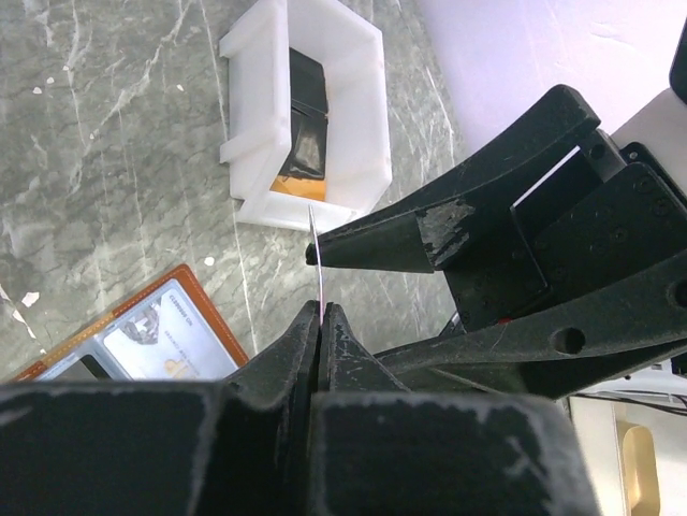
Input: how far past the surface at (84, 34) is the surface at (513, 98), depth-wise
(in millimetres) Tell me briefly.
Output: Around 373 millimetres deeper.
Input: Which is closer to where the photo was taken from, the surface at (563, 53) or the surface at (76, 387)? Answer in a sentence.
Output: I'd say the surface at (76, 387).
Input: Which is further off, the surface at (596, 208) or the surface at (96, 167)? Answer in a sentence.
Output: The surface at (96, 167) is further away.
